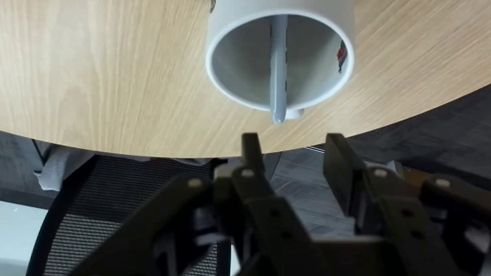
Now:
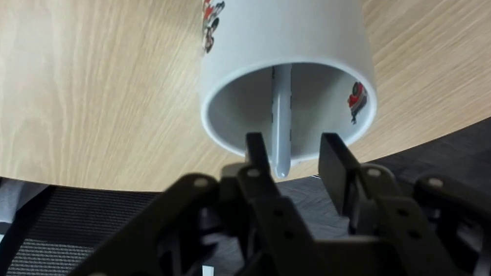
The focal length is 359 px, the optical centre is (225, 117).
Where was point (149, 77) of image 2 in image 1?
[171, 46]
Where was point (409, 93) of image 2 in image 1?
[414, 56]
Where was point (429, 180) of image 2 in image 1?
on the gripper
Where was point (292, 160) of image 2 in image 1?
[288, 108]
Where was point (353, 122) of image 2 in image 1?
[339, 71]
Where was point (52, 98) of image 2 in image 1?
[89, 68]
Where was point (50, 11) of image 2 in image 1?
out of view
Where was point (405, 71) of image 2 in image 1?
[407, 34]
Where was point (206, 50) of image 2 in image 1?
[210, 11]
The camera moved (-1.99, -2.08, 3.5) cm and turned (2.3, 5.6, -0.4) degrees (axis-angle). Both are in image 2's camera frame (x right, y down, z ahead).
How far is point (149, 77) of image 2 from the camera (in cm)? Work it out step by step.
Match in image 1: (171, 46)
Lens distortion: small
With the camera's turn undone = (171, 46) rotated by (-2.3, -5.6, 0.4) degrees = (135, 59)
Disparity in y = 59 - 77 = -18 px
Pixels from centre = 59 - 117 = -58 px
Depth = (focal length × move down - pixels from centre × move ahead) / disparity = (359 × (-2.08) - (-58) × 3.5) / (-18) = (-746.72 - (-203)) / (-18) = -543.72 / (-18) = 30.2 cm
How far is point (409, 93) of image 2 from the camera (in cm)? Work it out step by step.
Match in image 1: (414, 56)
Lens distortion: small
With the camera's turn undone = (414, 56) rotated by (-2.3, -5.6, 0.4) degrees = (371, 74)
Disparity in x = 371 - 409 = -38 px
Pixels from centre = 371 - 225 = 146 px
Depth = (focal length × move right - pixels from centre × move ahead) / disparity = (359 × (-1.99) - 146 × 3.5) / (-38) = (-714.41 - 511) / (-38) = -1225.41 / (-38) = 32.2 cm
